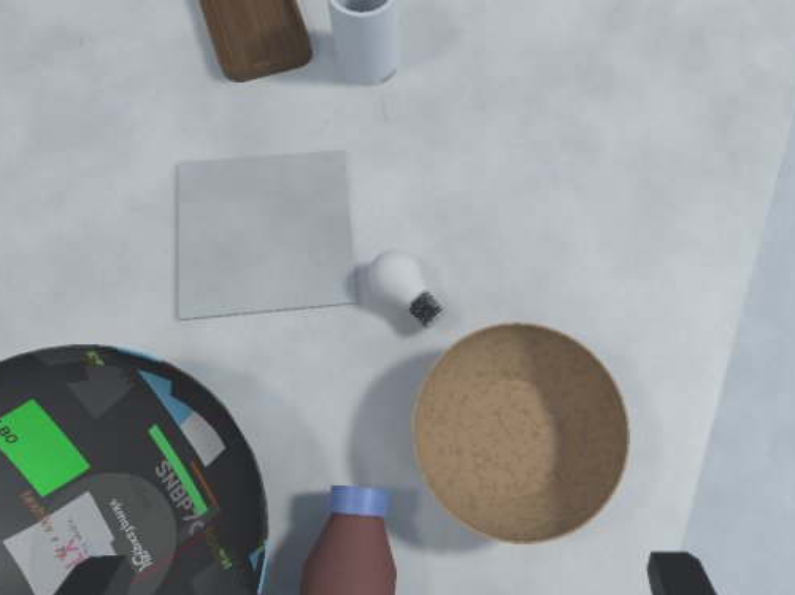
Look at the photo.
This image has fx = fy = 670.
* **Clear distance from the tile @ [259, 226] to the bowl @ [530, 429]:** 7.1 centimetres
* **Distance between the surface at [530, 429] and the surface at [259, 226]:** 20.3 centimetres
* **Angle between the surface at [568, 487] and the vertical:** 41°
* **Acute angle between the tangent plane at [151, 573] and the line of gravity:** 90°
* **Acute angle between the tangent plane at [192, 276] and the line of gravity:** 90°
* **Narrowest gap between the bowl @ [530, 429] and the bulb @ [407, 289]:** 2.5 centimetres
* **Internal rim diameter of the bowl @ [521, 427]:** 10.9 centimetres
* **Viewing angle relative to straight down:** 18°
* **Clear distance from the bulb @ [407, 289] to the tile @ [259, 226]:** 1.1 centimetres
